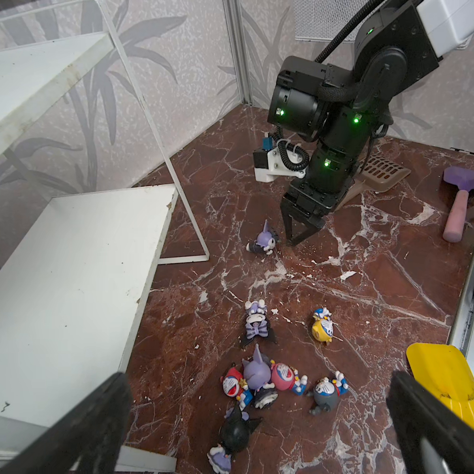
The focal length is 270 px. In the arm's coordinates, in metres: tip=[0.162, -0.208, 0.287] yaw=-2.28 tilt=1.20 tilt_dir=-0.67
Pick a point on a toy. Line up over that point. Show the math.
Toy: at (322, 330)
Where the gripper would land: (287, 461)
Error right in the image ≈ 0.059 m
Error up in the image ≈ 0.129 m
Image right, in the arm's axes = (cos(yaw), sin(yaw)) = (cos(-2.28), sin(-2.28)) = (-0.651, -0.759)
Image up, in the arm's axes = (-sin(yaw), cos(yaw)) = (0.759, -0.651)
Move = error right × image right + error up × image up = 0.059 × (-0.651, -0.759) + 0.129 × (0.759, -0.651) = (0.060, -0.129) m
Goal = tip + move = (0.162, -0.208) + (0.060, -0.129) = (0.222, -0.337) m
Distance to move = √(0.060² + (-0.129)²) = 0.142 m
Lined up before moving (within 0.02 m)? 0.142 ≥ 0.02, so no
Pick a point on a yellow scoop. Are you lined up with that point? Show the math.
Yellow scoop: at (438, 362)
Where the gripper would land: (287, 461)
Error right in the image ≈ 0.195 m
Error up in the image ≈ 0.084 m
Image right, in the arm's axes = (cos(yaw), sin(yaw)) = (cos(-2.28), sin(-2.28)) = (-0.651, -0.759)
Image up, in the arm's axes = (-sin(yaw), cos(yaw)) = (0.759, -0.651)
Move = error right × image right + error up × image up = 0.195 × (-0.651, -0.759) + 0.084 × (0.759, -0.651) = (-0.063, -0.203) m
Goal = tip + move = (0.162, -0.208) + (-0.063, -0.203) = (0.099, -0.411) m
Distance to move = √((-0.063)² + (-0.203)²) = 0.213 m
Lined up (within 0.02 m)? 0.213 ≥ 0.02, so no
